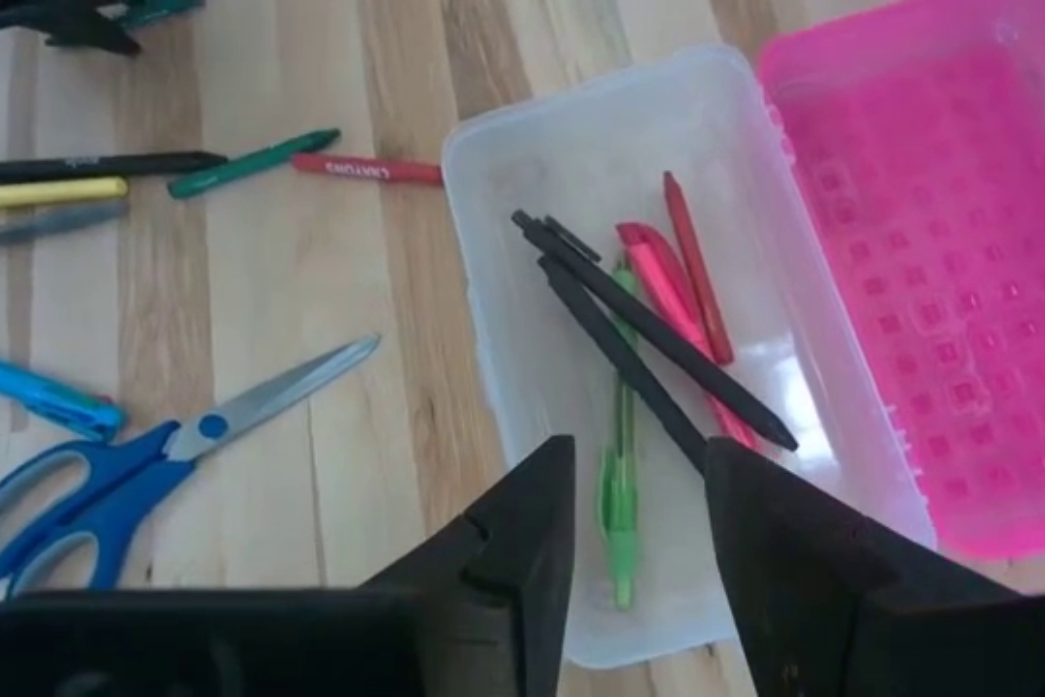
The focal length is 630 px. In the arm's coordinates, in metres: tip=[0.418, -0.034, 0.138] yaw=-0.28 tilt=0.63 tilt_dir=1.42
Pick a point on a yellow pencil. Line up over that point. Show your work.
Yellow pencil: pixel (109, 186)
Spot straight below the gripper: (645, 499)
Error right in the image ~ -0.256 m
Error up in the image ~ 0.148 m
Image right, in the arm's axes = (cos(yaw), sin(yaw)) = (cos(-0.28), sin(-0.28)) = (0.961, -0.276)
Image up, in the arm's axes = (-sin(yaw), cos(yaw)) = (0.276, 0.961)
Move = error right * image right + error up * image up = -0.256 * (0.961, -0.276) + 0.148 * (0.276, 0.961) = (-0.205, 0.213) m
Goal = tip + move = (0.418, -0.034) + (-0.205, 0.213) = (0.213, 0.179) m
Length of the move = sqrt((-0.205)**2 + 0.213**2) = 0.296 m
Lined up before the move (within 0.02 m)? 0.296 >= 0.02, so no
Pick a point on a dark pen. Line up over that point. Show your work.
Dark pen: pixel (616, 299)
Spot straight below the gripper: (645, 499)
Error right in the image ~ -0.009 m
Error up in the image ~ 0.076 m
Image right, in the arm's axes = (cos(yaw), sin(yaw)) = (cos(-0.28), sin(-0.28)) = (0.961, -0.276)
Image up, in the arm's axes = (-sin(yaw), cos(yaw)) = (0.276, 0.961)
Move = error right * image right + error up * image up = -0.009 * (0.961, -0.276) + 0.076 * (0.276, 0.961) = (0.012, 0.076) m
Goal = tip + move = (0.418, -0.034) + (0.012, 0.076) = (0.430, 0.042) m
Length of the move = sqrt(0.012**2 + 0.076**2) = 0.077 m
Lined up before the move (within 0.02 m)? 0.077 >= 0.02, so no
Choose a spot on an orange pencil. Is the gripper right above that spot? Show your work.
Orange pencil: pixel (678, 206)
Spot straight below the gripper: (645, 499)
Error right in the image ~ 0.017 m
Error up in the image ~ 0.121 m
Image right, in the arm's axes = (cos(yaw), sin(yaw)) = (cos(-0.28), sin(-0.28)) = (0.961, -0.276)
Image up, in the arm's axes = (-sin(yaw), cos(yaw)) = (0.276, 0.961)
Move = error right * image right + error up * image up = 0.017 * (0.961, -0.276) + 0.121 * (0.276, 0.961) = (0.050, 0.112) m
Goal = tip + move = (0.418, -0.034) + (0.050, 0.112) = (0.468, 0.078) m
Length of the move = sqrt(0.050**2 + 0.112**2) = 0.123 m
Lined up (within 0.02 m)? 0.123 >= 0.02, so no
